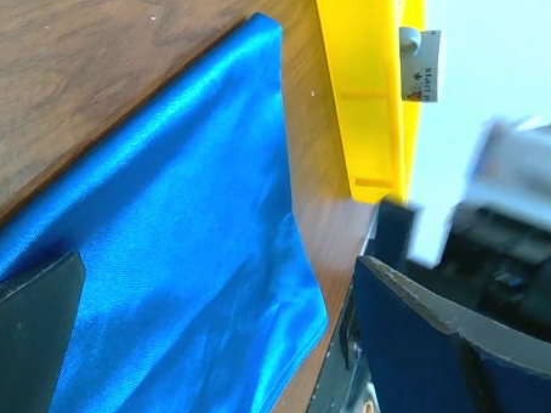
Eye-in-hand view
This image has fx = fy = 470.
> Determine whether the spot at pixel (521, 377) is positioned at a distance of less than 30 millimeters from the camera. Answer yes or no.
No
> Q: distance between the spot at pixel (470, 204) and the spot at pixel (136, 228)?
164 millimeters
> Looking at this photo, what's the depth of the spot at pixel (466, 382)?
80 millimeters
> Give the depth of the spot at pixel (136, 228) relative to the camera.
179 millimeters
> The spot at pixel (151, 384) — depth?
199 millimeters
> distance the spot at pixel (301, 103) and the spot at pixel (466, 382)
301 millimeters
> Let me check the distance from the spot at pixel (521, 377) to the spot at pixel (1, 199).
125 millimeters
